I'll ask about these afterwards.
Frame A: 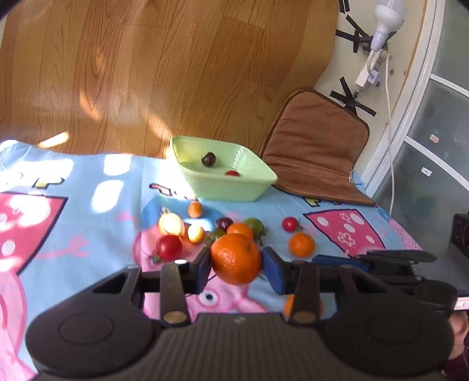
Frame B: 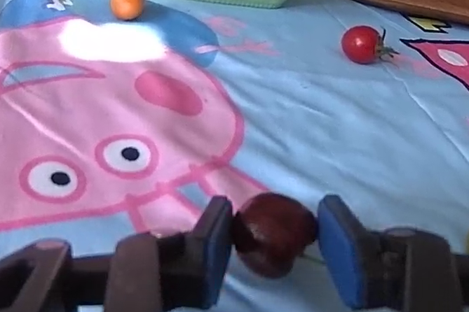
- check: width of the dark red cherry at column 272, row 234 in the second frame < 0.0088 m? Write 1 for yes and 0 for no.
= 0
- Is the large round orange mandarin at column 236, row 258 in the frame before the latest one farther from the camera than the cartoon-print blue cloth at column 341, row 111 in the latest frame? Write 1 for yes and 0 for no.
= 0
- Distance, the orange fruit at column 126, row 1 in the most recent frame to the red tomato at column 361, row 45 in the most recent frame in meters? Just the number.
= 0.146
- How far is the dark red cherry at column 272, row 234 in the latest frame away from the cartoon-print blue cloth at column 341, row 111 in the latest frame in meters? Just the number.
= 0.139
